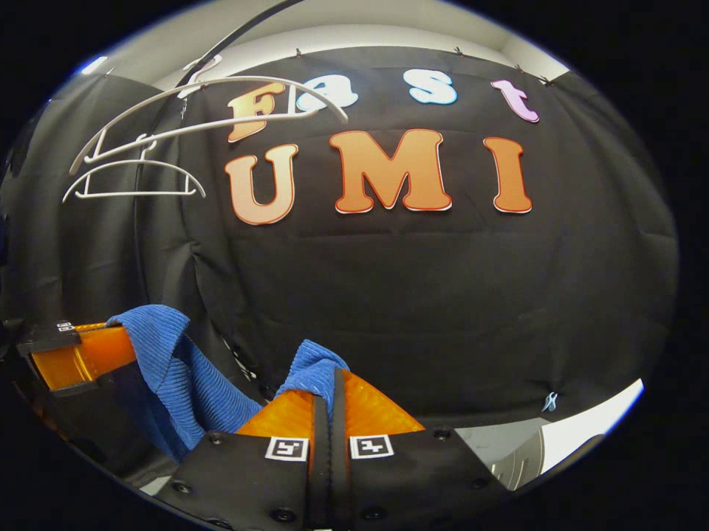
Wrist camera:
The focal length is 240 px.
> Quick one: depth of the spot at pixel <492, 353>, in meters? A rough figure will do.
~0.83 m
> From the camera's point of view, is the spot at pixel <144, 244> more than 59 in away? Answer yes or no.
No
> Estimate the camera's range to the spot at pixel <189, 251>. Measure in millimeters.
~872 mm
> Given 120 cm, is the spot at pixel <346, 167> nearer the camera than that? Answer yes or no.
Yes
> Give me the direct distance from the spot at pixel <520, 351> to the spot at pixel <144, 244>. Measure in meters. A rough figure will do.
~1.65 m
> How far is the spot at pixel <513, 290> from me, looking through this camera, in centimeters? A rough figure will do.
~75 cm
